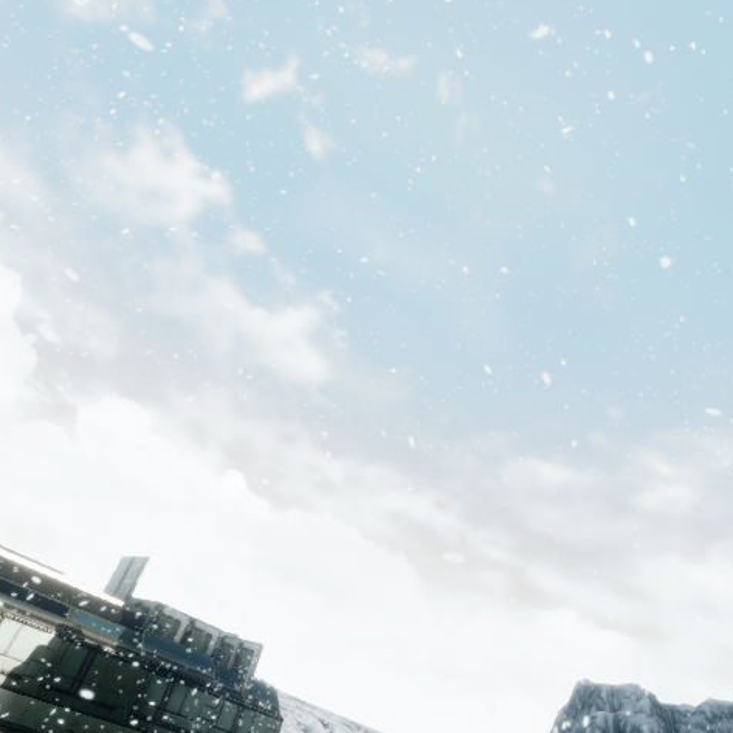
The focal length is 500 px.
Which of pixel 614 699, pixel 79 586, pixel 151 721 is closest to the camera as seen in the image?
pixel 151 721

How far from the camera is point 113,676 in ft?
65.6

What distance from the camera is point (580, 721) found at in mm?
34655

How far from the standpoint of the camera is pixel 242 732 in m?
23.0

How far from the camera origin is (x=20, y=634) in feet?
59.7

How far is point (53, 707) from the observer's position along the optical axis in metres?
18.5

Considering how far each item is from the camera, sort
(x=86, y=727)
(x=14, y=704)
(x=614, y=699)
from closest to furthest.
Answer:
(x=14, y=704), (x=86, y=727), (x=614, y=699)

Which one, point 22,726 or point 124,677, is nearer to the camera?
point 22,726

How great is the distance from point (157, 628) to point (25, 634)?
538 cm

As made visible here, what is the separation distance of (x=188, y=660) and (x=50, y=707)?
5.00 m

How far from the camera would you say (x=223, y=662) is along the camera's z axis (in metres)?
26.0

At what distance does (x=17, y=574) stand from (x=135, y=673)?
19.9ft

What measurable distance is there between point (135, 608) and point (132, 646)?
9.33ft

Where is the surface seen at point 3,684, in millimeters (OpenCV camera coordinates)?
(-12196, 10426, 17673)

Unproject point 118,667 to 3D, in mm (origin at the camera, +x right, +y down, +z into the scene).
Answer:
(-9519, 11227, 20145)

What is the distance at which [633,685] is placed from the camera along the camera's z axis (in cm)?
3479

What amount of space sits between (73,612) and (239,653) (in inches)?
337

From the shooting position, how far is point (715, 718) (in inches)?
1216

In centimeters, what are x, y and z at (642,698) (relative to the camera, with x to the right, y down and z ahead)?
(1627, 1925, 3214)

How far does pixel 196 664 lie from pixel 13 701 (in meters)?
6.51

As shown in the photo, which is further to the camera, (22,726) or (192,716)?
(192,716)

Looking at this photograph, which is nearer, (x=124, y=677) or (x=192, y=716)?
(x=124, y=677)

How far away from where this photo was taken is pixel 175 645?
2200 cm
